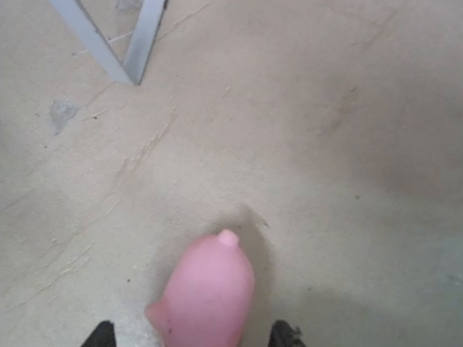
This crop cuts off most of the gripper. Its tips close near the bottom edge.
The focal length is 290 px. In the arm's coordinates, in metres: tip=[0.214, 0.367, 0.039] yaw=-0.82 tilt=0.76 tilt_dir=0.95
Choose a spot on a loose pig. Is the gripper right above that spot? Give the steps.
Loose pig: at (204, 306)
Where the gripper would land: (191, 340)
Offset right in the image ≈ 0.005 m
Offset up in the image ≈ 0.009 m
Image right, in the arm's axes = (cos(yaw), sin(yaw)) = (cos(-0.82), sin(-0.82)) = (0.682, -0.731)
Image up, in the arm's axes = (-sin(yaw), cos(yaw)) = (0.731, 0.682)
Move = offset right × image right + offset up × image up = 0.005 × (0.682, -0.731) + 0.009 × (0.731, 0.682) = (0.010, 0.002) m
Target = tip + move = (0.214, 0.367) + (0.010, 0.002) = (0.224, 0.369) m
Distance to move = √(0.010² + 0.002²) = 0.010 m
Lined up (within 0.02 m)? 0.010 < 0.02, so yes
